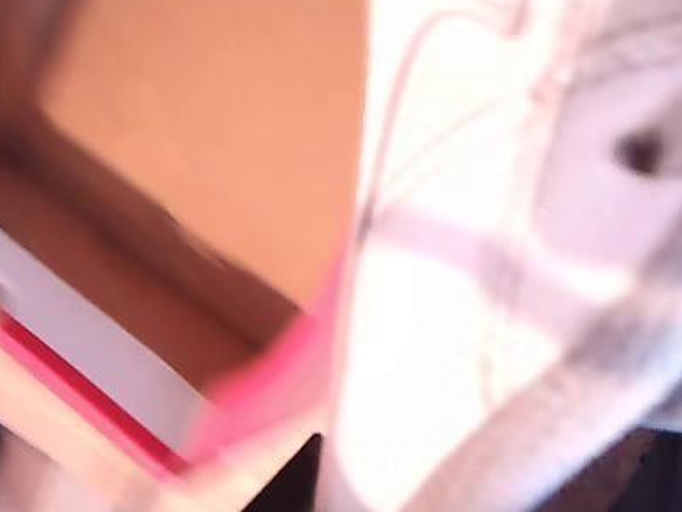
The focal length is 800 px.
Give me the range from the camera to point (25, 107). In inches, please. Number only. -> 15.3
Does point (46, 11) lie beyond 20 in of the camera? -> No
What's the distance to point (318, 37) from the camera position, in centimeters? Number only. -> 33.6
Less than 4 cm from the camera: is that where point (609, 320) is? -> No
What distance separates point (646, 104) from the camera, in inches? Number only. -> 2.8
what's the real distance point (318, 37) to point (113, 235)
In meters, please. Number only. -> 0.134
